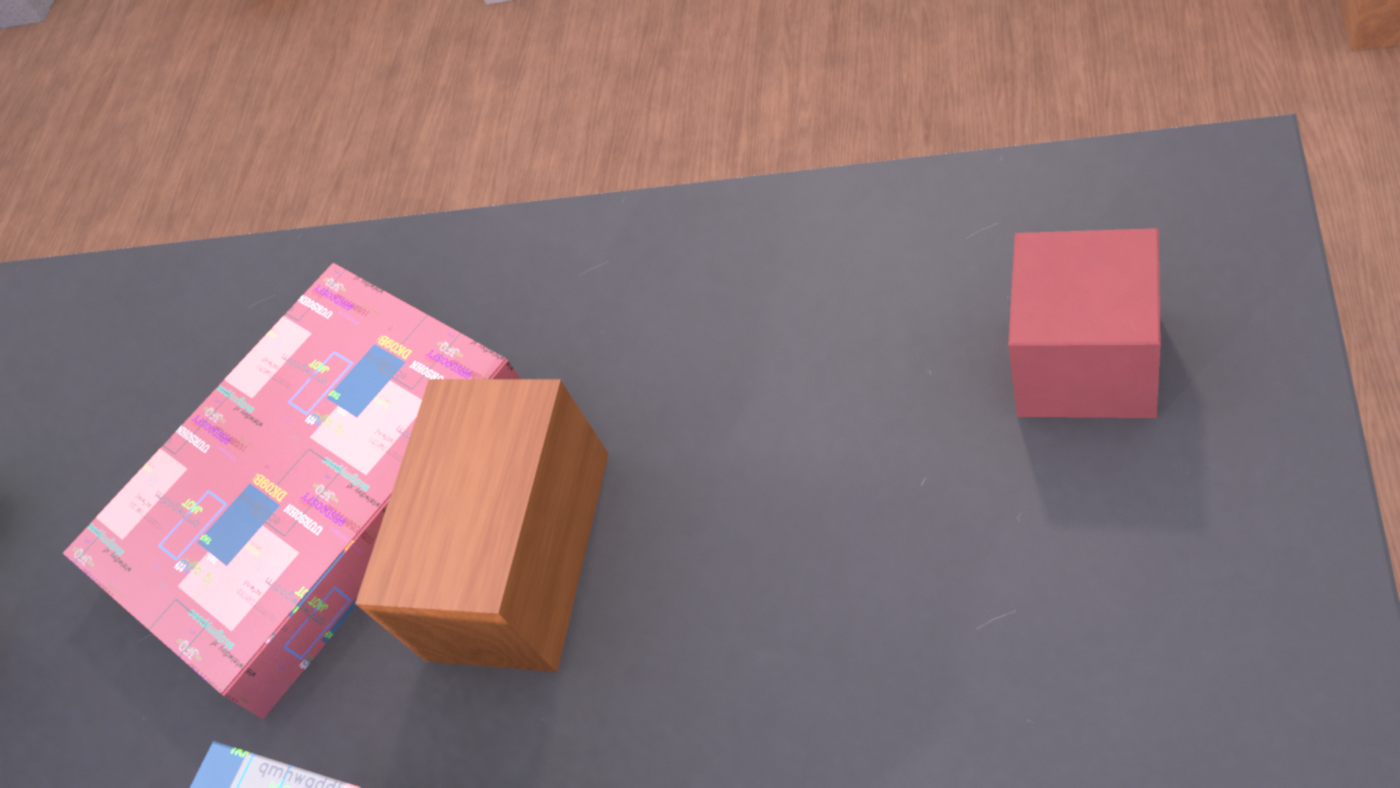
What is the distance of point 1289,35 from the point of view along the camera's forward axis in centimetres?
154.7

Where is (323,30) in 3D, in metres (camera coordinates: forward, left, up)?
(2.077, 0.611, 0.590)

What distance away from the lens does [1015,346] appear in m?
0.46

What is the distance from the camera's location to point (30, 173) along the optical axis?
2.08 metres

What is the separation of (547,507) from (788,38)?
140.9 cm

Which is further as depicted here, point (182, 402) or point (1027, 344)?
point (182, 402)

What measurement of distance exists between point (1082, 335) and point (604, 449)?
0.658 ft

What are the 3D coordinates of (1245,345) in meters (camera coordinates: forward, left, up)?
(0.492, -0.210, 0.019)

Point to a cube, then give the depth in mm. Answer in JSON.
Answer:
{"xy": [1086, 323], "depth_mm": 456}

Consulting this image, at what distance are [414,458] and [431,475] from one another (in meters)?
0.01

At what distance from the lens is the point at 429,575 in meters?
0.46

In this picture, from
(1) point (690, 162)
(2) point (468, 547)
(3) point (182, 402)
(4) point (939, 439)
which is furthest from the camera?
(1) point (690, 162)

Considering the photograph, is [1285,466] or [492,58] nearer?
[1285,466]

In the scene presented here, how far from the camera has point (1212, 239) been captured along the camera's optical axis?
521mm

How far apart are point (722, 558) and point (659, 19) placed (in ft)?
4.92

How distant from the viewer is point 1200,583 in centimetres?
44.8

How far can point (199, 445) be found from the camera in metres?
0.57

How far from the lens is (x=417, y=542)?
0.47m
